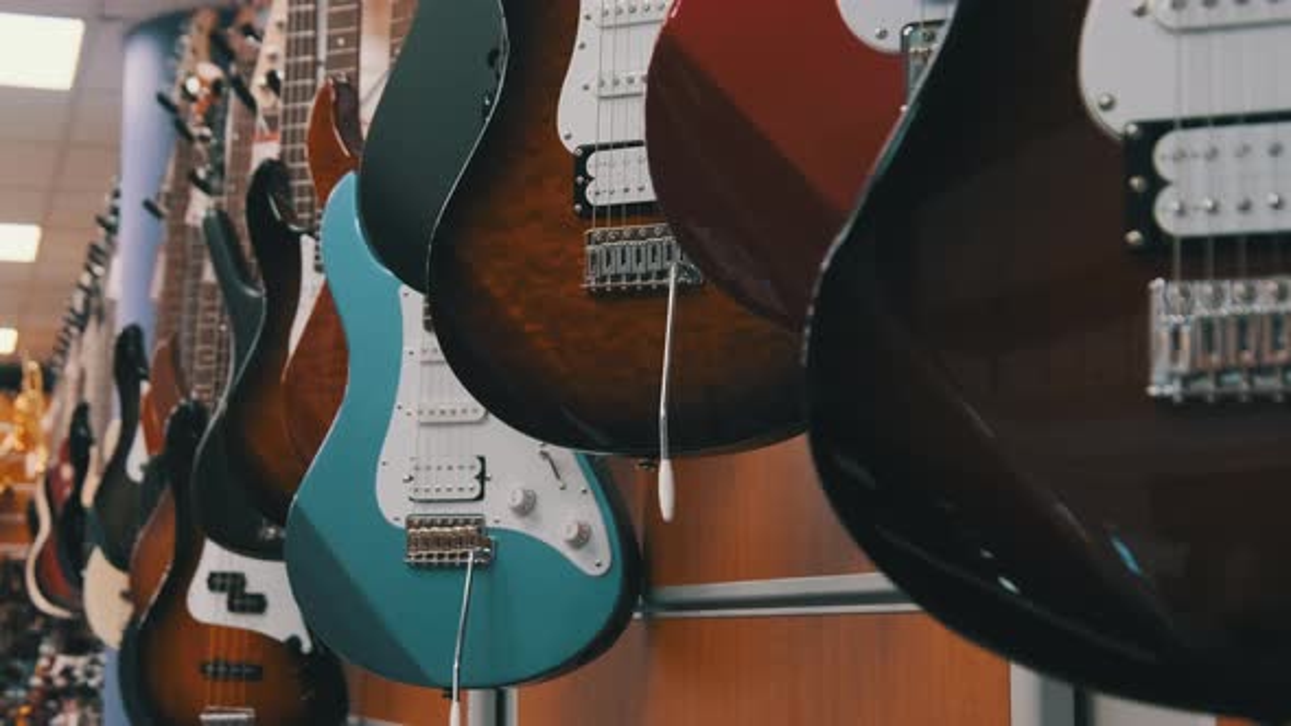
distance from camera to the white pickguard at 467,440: 238 cm
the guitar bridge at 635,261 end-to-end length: 7 cm
